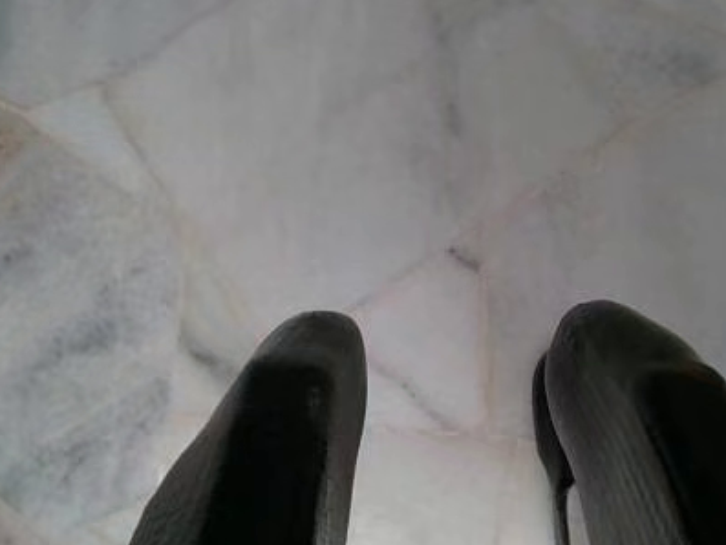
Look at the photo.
Operator: Is distance camera to the white marble floor at (363, 125) smaller than 1 m?
Robot: yes
Operator: Is point (344, 333) at a shallower depth than point (267, 183)?
Robot: yes
Operator: Camera distance of point (423, 509)? A rough figure will do.
Robot: About 0.66 m from the camera.
Operator: Can you estimate how far point (344, 333) is from point (267, 183)? A rough figure will do.
Robot: Straight line: 0.61 m.
Operator: Straight-line distance, point (686, 191) to the white marble floor at (363, 125)? A rough figure will do.
Robot: Looks like 0.30 m.
Operator: Guess how far point (147, 359) is from the lens. A rough figure will do.
Robot: 0.72 m, roughly.
Operator: What distance is point (686, 191) from the camera at? A rough figure will do.
Robot: Around 0.64 m.
